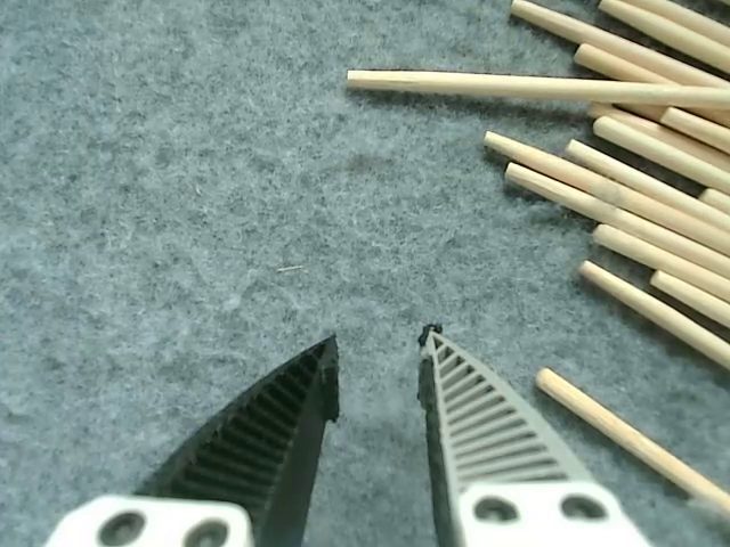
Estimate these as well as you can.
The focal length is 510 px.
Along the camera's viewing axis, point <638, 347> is 5 inches out.
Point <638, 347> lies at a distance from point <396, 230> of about 3 inches.
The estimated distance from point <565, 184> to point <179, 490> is 5 inches.
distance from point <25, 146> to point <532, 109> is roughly 6 inches
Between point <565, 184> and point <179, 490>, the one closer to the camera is point <179, 490>.
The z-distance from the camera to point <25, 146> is 6 inches.
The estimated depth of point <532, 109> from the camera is 6 inches.
